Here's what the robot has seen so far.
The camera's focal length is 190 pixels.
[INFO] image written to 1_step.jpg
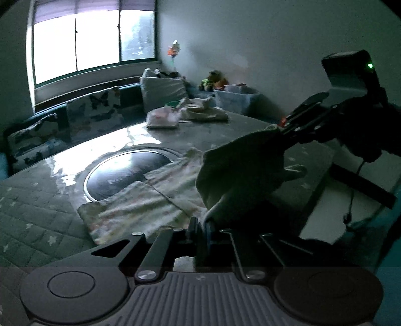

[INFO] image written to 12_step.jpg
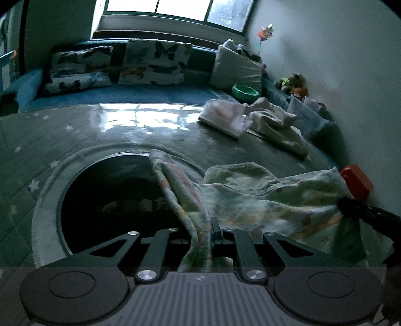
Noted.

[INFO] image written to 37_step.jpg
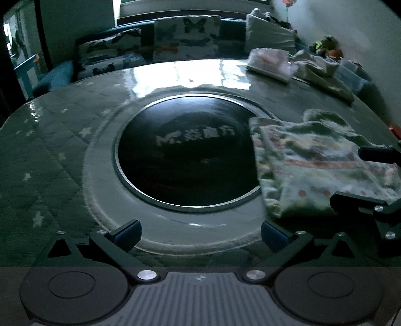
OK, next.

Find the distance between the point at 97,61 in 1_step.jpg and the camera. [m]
approximately 2.030 metres
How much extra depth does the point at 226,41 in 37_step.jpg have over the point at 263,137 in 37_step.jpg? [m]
approximately 1.214 metres
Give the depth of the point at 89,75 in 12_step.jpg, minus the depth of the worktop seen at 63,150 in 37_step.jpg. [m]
0.920 metres
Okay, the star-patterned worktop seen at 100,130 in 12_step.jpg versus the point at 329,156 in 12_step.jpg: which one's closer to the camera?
the star-patterned worktop seen at 100,130 in 12_step.jpg
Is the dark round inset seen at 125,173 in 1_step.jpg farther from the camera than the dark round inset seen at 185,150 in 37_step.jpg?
yes
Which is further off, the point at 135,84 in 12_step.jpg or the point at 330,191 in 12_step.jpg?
the point at 135,84 in 12_step.jpg
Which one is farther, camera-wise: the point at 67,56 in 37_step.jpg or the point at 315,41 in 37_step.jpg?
the point at 315,41 in 37_step.jpg
